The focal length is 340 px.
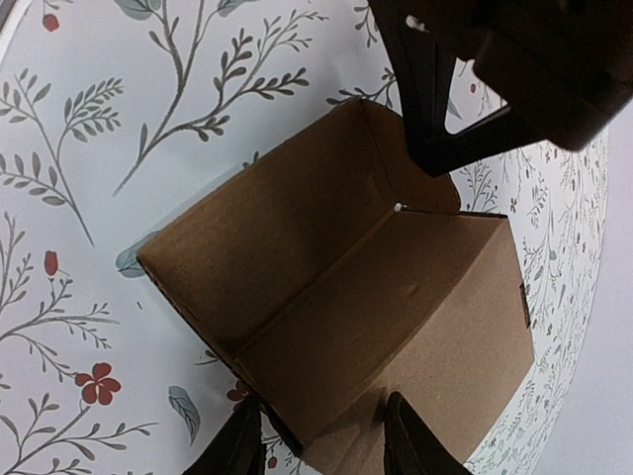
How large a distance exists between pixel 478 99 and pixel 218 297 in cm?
20.2

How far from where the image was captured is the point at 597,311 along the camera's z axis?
43.0 centimetres

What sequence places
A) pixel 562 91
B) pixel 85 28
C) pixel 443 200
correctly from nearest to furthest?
1. pixel 562 91
2. pixel 85 28
3. pixel 443 200

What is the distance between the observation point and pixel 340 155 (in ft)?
0.46

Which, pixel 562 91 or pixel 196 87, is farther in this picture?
pixel 196 87

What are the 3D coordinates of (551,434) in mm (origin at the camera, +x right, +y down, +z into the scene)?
(424, 361, 436)

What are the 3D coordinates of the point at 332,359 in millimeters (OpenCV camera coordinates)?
(5, 39, 103)

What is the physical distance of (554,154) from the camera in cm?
27.8

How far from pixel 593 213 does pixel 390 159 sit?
1.470ft

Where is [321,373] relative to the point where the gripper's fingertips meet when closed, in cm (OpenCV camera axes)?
(0.0, -1.0, 0.7)

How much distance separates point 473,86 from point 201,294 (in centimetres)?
20.6

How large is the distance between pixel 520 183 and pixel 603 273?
0.39 metres

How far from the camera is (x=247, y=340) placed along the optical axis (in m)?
0.13

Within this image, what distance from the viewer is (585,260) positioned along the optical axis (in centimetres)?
37.3

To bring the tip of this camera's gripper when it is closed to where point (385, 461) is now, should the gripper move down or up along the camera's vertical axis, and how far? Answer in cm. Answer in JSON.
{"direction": "down", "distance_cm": 1.9}

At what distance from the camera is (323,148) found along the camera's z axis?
0.442 feet

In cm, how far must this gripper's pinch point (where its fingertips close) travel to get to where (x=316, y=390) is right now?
0.6

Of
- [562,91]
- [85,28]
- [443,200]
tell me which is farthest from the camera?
[443,200]

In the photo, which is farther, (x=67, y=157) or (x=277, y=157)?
(x=277, y=157)

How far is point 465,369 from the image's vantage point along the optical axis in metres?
0.11

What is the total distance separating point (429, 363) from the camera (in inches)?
3.99

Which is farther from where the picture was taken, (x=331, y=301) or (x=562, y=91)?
(x=331, y=301)

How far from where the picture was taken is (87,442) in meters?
0.10

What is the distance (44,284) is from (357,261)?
122 mm

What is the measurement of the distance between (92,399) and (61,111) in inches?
4.21

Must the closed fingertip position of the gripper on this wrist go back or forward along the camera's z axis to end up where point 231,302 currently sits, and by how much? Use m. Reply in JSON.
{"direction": "forward", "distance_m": 0.029}

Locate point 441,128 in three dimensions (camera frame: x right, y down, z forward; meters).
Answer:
(0.045, -0.039, 0.113)
